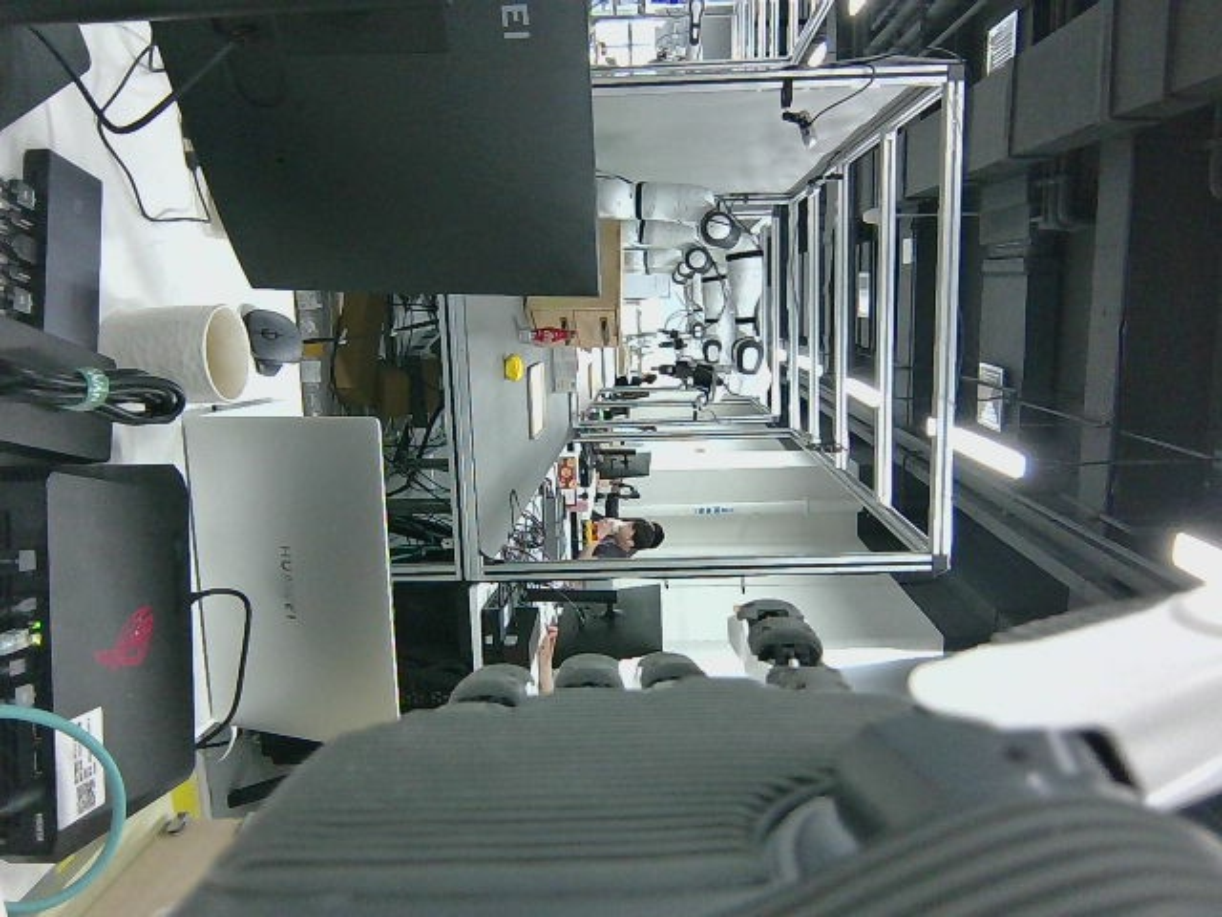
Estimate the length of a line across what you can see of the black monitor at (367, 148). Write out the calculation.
True size ≈ 33.4 cm
Edges: (189, 148), (592, 148)
Size in pixels = 592 - 189 = 403 px
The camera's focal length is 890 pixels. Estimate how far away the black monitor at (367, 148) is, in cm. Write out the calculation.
Depth = focal length · true size / size in pixels = 890 · 33.4 / 403 = 73.8 cm
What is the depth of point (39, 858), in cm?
57.3
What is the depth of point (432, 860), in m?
0.082
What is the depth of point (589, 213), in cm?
73.9
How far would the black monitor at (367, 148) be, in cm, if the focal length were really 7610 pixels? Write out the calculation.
Depth = focal length · true size / size in pixels = 7610 · 33.4 / 403 = 630.7 cm
